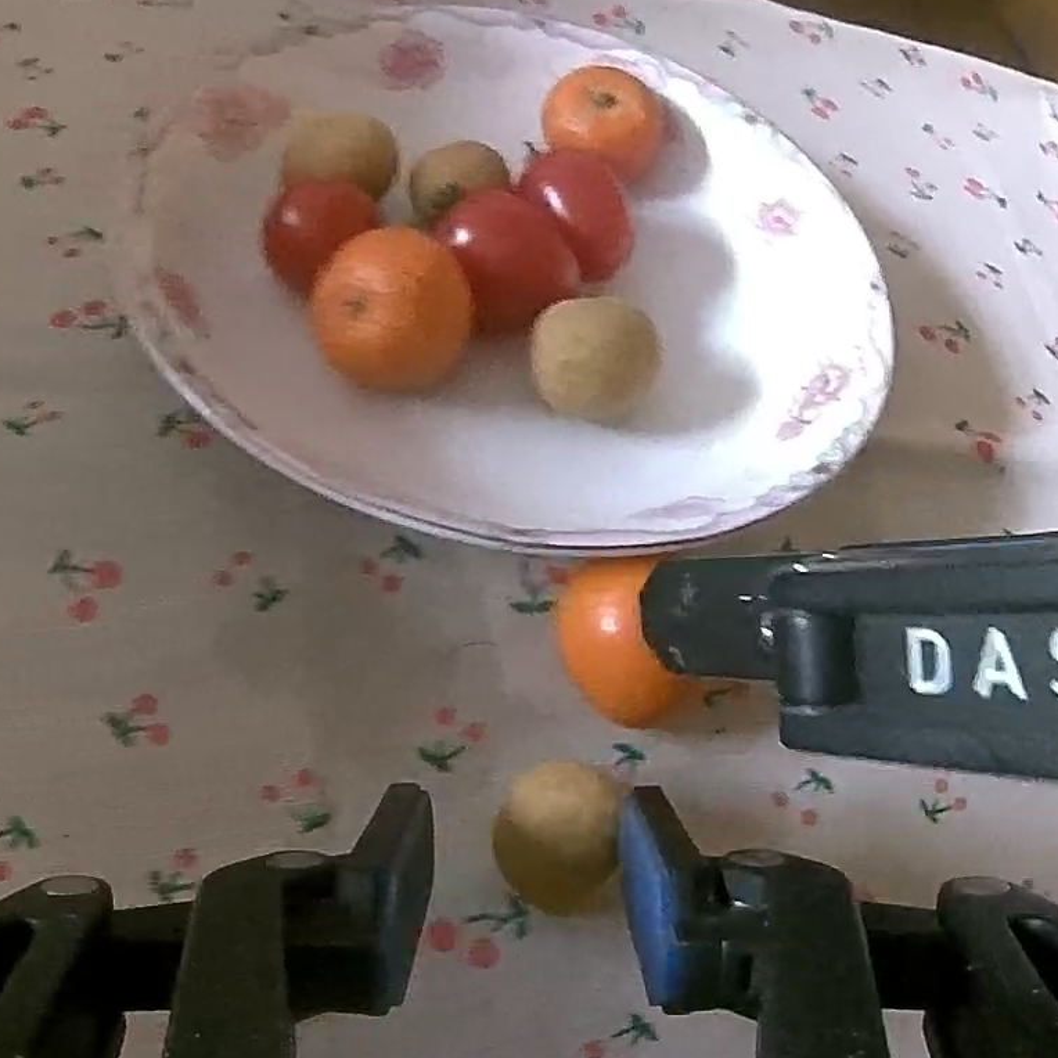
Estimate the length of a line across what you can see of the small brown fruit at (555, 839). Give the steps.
Physical size ≈ 2.3 cm
Edges: (550, 913), (561, 762)
Size in the image = √((561 - 550)² + (913 - 762)²) = 151 px
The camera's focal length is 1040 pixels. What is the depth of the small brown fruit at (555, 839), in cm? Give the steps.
Depth = focal length · physical size / size in the image = 1040 · 2.3 / 151 = 15.8 cm
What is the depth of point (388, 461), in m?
0.214
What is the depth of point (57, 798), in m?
0.175
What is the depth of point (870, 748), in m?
0.102
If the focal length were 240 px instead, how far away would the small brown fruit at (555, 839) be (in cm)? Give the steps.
Depth = focal length · physical size / size in the image = 240 · 2.3 / 151 = 3.7 cm
